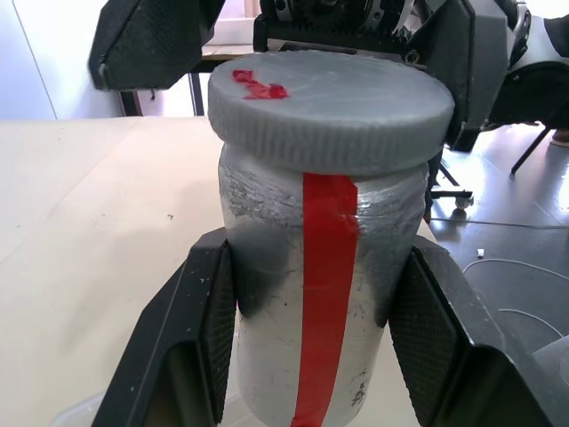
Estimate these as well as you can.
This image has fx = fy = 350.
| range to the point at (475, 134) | 0.069 meters |
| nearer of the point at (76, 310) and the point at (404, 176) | the point at (404, 176) |
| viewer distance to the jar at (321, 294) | 0.070 meters |
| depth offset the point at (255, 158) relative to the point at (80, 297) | -0.219 meters |
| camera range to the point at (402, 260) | 0.073 meters |
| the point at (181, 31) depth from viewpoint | 0.081 meters |
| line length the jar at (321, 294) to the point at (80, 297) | 0.277 meters |
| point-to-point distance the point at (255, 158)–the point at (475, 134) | 0.044 meters |
